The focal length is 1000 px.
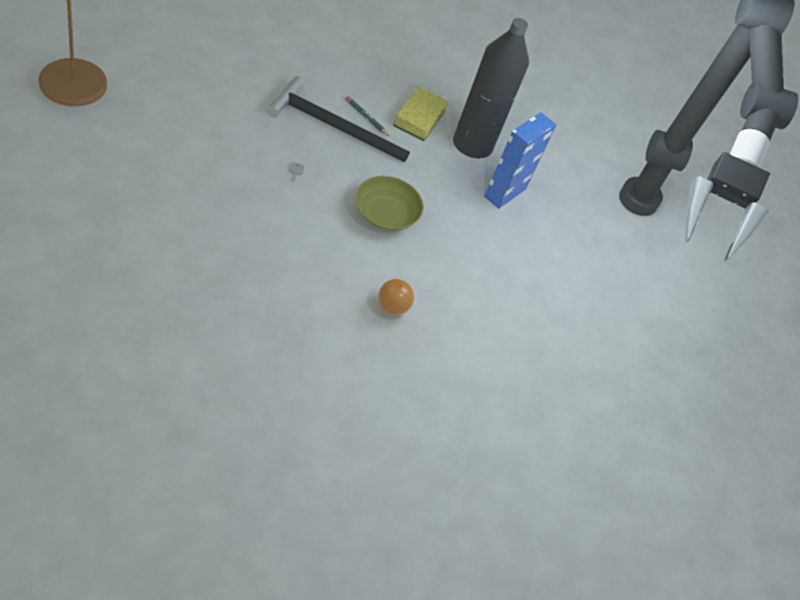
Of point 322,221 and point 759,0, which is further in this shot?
point 322,221

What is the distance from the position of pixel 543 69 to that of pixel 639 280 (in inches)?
23.47

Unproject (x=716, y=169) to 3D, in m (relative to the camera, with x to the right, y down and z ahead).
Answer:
(0.511, -0.211, 1.623)

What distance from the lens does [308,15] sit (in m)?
2.201

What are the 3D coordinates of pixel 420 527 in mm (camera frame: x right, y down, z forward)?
(32, 350, 1544)

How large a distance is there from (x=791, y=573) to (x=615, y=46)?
129.1 centimetres

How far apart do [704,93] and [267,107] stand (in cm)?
82.7

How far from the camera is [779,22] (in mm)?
1627

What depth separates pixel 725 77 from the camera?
68.92 inches

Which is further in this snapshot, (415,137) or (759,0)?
(415,137)

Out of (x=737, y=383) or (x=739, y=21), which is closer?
(x=739, y=21)

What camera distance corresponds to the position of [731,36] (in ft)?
5.587

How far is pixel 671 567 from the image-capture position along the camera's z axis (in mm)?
1599

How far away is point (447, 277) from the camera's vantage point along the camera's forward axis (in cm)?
184.9

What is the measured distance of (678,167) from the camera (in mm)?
1952

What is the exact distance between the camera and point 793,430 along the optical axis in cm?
181.7

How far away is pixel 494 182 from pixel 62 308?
83.4 cm
